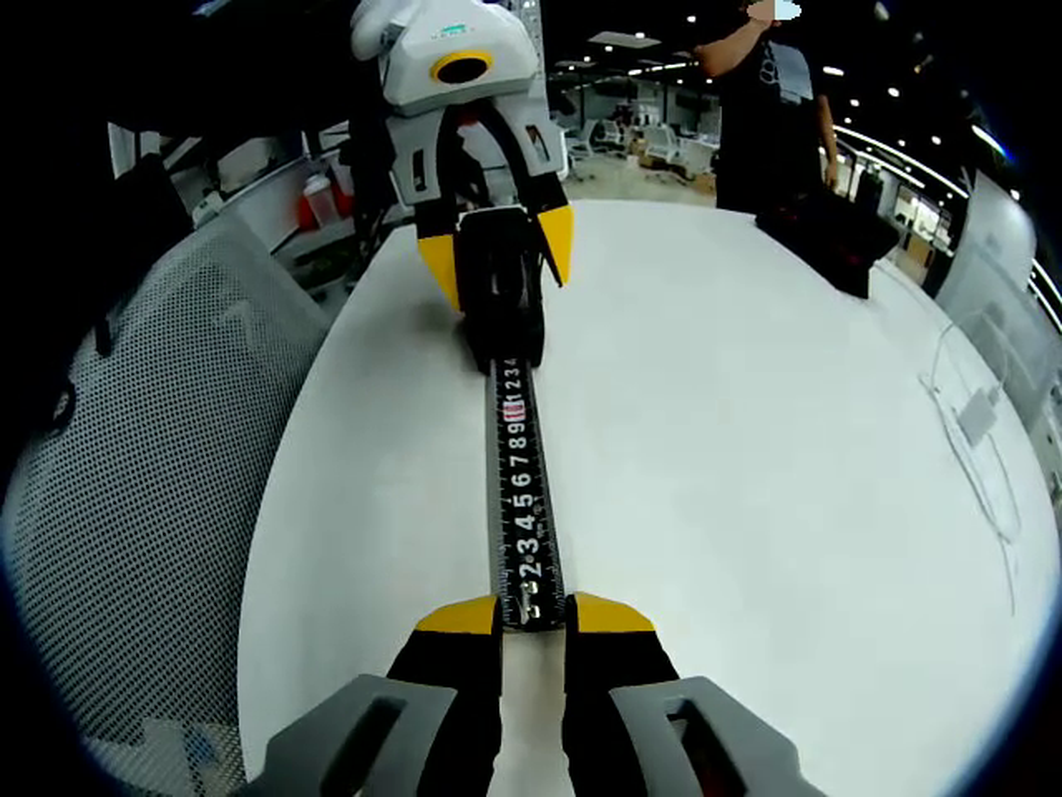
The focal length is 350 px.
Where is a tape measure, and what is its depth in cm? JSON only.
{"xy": [528, 581], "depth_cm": 12.0}
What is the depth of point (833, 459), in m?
0.154
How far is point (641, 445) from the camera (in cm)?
17.1
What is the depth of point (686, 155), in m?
2.766
